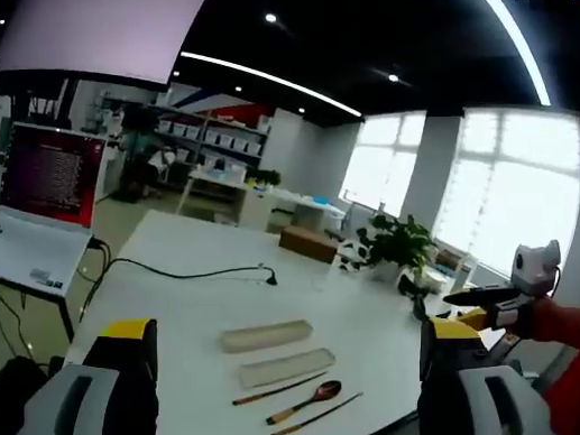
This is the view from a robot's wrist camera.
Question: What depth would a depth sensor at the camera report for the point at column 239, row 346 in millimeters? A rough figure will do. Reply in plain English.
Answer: Roughly 460mm from the viewpoint.

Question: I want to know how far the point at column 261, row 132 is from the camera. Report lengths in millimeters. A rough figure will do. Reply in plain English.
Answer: The camera is 5758mm from the point at column 261, row 132.

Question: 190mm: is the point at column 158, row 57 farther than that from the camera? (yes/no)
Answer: Yes.

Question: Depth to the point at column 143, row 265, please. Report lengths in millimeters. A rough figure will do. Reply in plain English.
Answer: Roughly 623mm from the viewpoint.

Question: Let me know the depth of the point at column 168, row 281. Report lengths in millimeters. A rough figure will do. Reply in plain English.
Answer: The point at column 168, row 281 sits about 606mm away.

